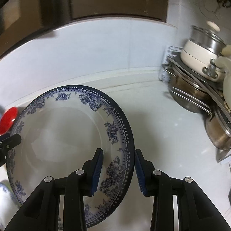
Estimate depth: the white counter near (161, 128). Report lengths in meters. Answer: 0.275m
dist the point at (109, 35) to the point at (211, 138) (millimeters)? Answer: 432mm
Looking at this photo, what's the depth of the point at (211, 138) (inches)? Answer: 9.2in
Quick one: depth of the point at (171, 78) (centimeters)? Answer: 32.7cm
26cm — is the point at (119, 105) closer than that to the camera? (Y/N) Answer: N
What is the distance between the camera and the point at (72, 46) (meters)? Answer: 0.252m
